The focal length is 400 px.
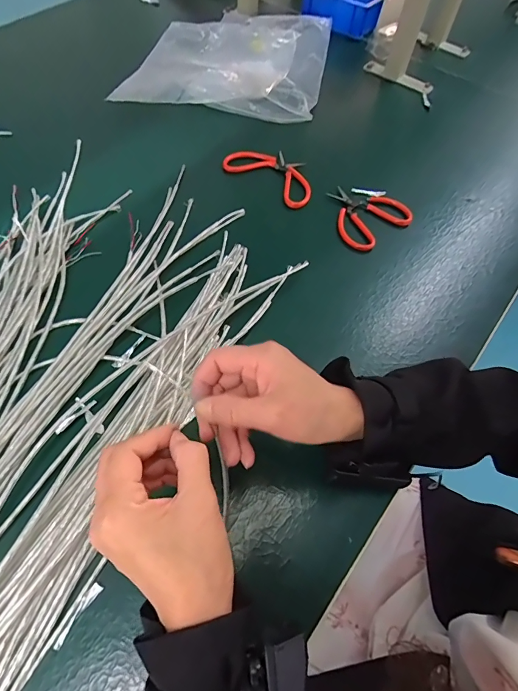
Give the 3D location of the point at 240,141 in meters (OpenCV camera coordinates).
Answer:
(-0.030, -0.329, 0.647)

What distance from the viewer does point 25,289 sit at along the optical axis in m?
0.425

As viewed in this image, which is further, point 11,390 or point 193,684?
point 11,390

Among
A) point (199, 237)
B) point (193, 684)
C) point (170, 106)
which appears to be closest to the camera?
point (193, 684)

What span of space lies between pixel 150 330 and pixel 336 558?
275 millimetres

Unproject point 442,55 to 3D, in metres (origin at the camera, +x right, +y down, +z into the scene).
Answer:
(0.337, -0.533, 0.747)

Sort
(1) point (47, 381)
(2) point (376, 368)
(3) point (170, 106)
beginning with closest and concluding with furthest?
(1) point (47, 381), (2) point (376, 368), (3) point (170, 106)

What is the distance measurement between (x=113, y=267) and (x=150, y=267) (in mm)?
42

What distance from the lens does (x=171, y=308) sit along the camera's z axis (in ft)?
1.384

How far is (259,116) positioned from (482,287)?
41.0 centimetres

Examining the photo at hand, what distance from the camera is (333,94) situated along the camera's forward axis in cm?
72.8

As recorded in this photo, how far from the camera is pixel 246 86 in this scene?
625 mm

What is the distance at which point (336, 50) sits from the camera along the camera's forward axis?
73.7cm

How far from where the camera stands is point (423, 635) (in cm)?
41.4

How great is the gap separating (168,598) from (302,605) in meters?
0.138

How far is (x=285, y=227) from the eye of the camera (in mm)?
521

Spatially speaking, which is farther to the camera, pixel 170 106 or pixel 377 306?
pixel 170 106

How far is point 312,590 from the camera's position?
317 mm

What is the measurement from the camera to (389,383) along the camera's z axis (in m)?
0.323

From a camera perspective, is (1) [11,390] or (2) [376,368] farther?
(2) [376,368]

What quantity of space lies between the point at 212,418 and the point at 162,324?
6.59 inches

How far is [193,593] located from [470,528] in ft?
1.321

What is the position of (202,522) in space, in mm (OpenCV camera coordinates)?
(-34, 106, 237)
